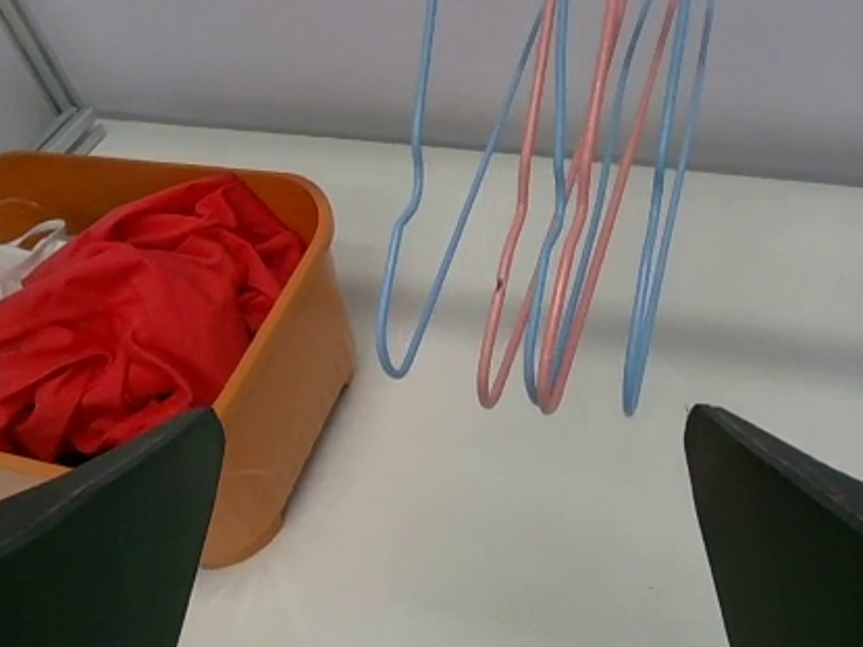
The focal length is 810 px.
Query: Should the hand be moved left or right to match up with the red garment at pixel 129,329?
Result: Left
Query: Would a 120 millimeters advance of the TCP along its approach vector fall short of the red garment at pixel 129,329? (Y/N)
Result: Y
